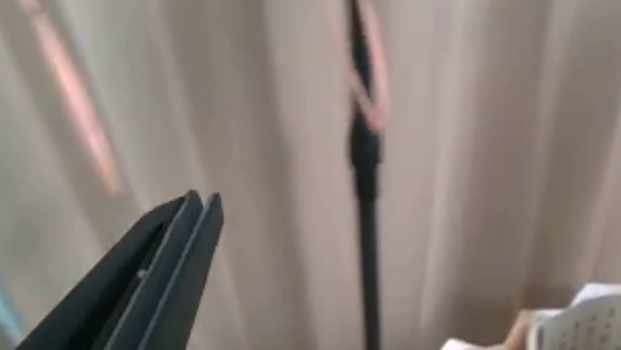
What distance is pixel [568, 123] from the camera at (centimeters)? It's about 105.8 cm away.
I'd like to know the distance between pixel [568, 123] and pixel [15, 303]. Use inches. The distance is about 32.4 in.
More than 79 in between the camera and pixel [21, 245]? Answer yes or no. no
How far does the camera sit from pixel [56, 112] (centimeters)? Close to 78.6 cm.
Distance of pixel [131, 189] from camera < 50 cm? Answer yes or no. no
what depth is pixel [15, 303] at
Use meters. About 0.849 m from the camera.
